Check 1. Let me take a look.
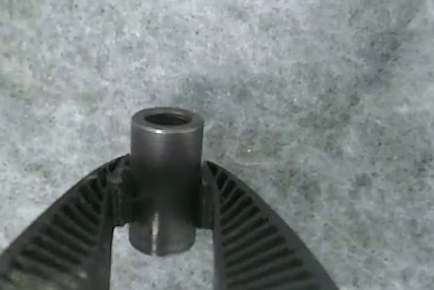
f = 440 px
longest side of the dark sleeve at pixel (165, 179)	1.6in
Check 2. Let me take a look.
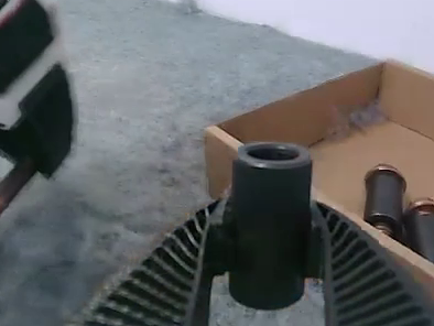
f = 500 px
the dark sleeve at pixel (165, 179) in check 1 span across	0.7in
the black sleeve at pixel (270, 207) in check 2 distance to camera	4.4in
